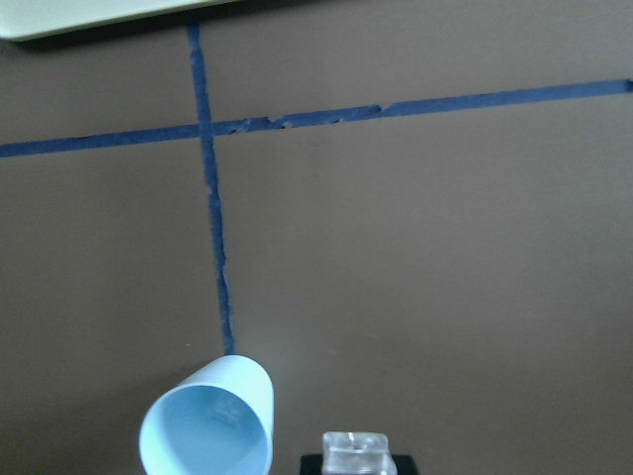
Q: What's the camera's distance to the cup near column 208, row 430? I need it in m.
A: ~0.330 meters.
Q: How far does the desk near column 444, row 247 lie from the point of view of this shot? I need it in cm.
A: ~33.3 centimeters.
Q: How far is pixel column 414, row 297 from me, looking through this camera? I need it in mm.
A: ~336 millimeters.
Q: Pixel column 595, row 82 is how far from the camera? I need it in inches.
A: ~12.7 inches.
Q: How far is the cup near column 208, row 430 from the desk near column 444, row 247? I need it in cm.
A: ~21.6 centimeters.
